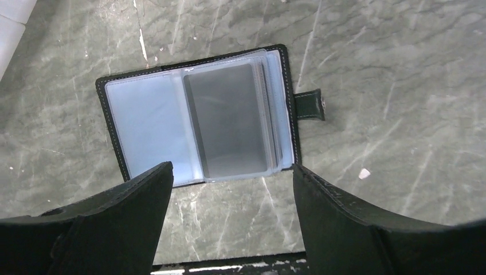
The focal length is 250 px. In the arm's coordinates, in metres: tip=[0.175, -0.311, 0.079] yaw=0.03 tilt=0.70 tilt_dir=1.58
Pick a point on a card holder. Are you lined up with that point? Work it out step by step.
Card holder: pixel (201, 114)
Going straight down, the gripper lands at: (234, 148)
Error right in the image ~ -0.026 m
Error up in the image ~ 0.027 m
Image right, in the arm's axes = (cos(yaw), sin(yaw)) = (cos(0.03), sin(0.03)) = (1.000, 0.030)
Image up, in the arm's axes = (-sin(yaw), cos(yaw)) = (-0.030, 1.000)
Move = error right * image right + error up * image up = -0.026 * (1.000, 0.030) + 0.027 * (-0.030, 1.000) = (-0.027, 0.026) m
New position = tip + move = (0.175, -0.311) + (-0.027, 0.026) = (0.148, -0.285) m
Distance to move = sqrt((-0.027)**2 + 0.026**2) = 0.037 m
Lined up (within 0.02 m)? 0.037 >= 0.02, so no
